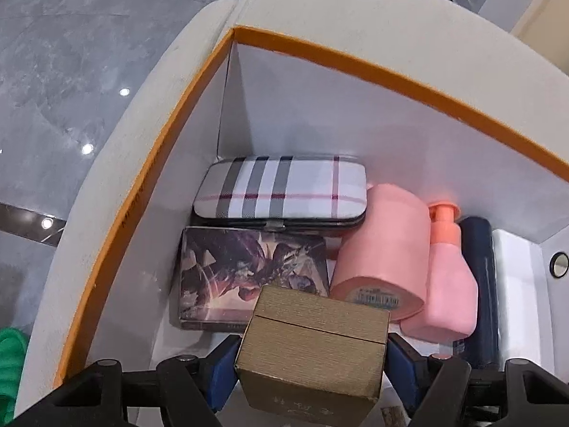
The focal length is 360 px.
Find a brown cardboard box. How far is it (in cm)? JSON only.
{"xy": [312, 361], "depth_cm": 12.4}
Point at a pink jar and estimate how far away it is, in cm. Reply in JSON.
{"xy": [384, 253], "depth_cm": 18.5}
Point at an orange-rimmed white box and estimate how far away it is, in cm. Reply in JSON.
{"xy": [392, 78], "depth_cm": 17.0}
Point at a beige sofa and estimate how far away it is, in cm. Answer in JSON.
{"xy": [411, 27], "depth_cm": 28.9}
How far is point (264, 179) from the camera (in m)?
0.198
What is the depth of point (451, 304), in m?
0.197
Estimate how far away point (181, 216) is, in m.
0.174
